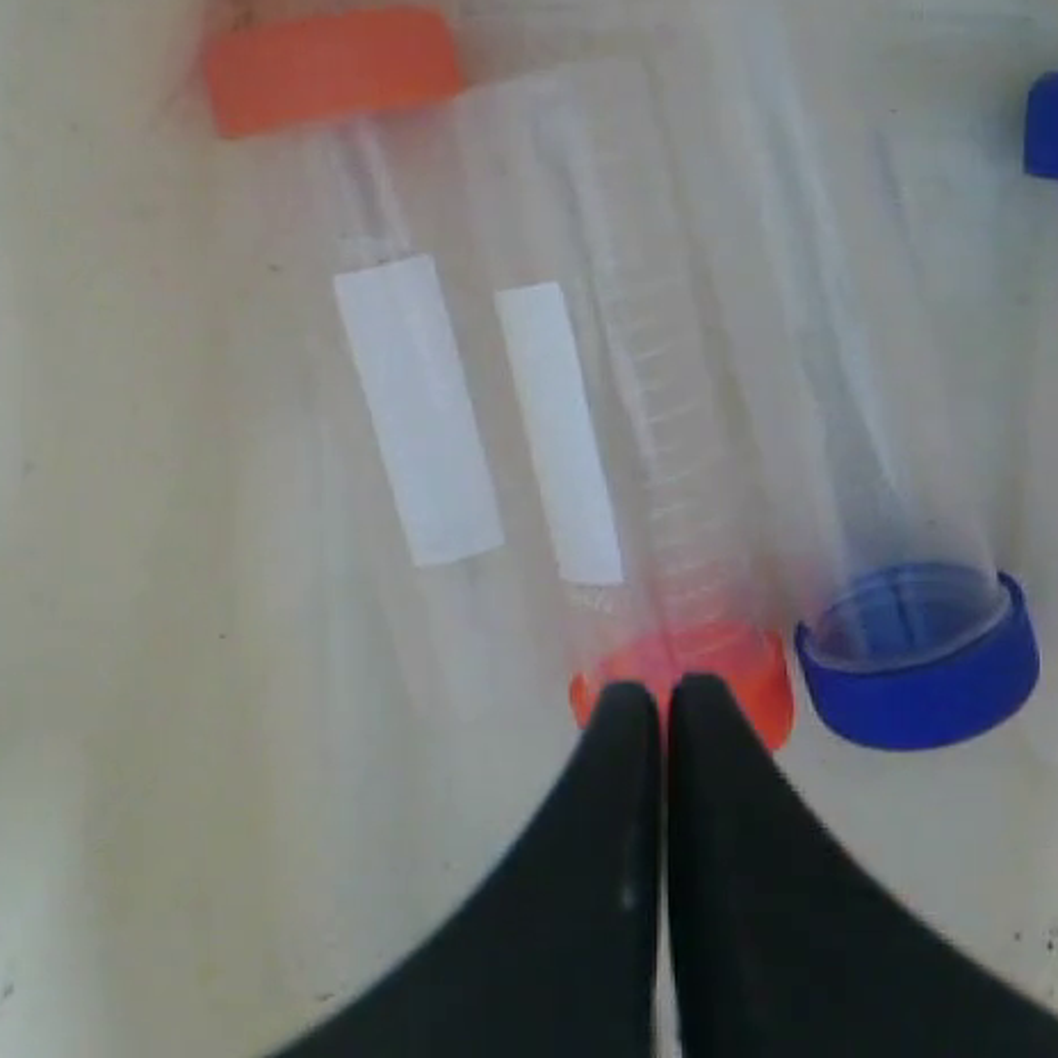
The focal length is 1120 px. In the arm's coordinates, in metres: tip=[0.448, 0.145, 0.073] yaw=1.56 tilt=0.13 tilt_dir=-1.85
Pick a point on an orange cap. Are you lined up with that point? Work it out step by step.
Orange cap: at (281, 76)
Where the gripper would land: (707, 520)
Offset right in the image ≈ -0.057 m
Offset up in the image ≈ 0.068 m
Image right, in the arm's axes = (cos(yaw), sin(yaw)) = (cos(1.56), sin(1.56)) = (0.011, 1.000)
Image up, in the arm's axes = (-sin(yaw), cos(yaw)) = (-1.000, 0.011)
Move = offset right × image right + offset up × image up = -0.057 × (0.011, 1.000) + 0.068 × (-1.000, 0.011) = (-0.069, -0.056) m
Goal = tip + move = (0.448, 0.145) + (-0.069, -0.056) = (0.379, 0.089) m
Length of the move = √((-0.069)² + (-0.056)²) = 0.089 m
Lined up (within 0.02 m)? 0.089 ≥ 0.02, so no
